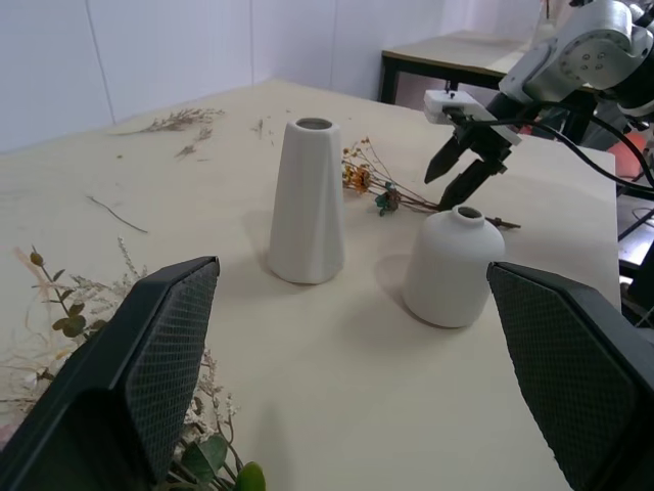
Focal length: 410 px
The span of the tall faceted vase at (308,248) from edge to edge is 5.9 centimetres.
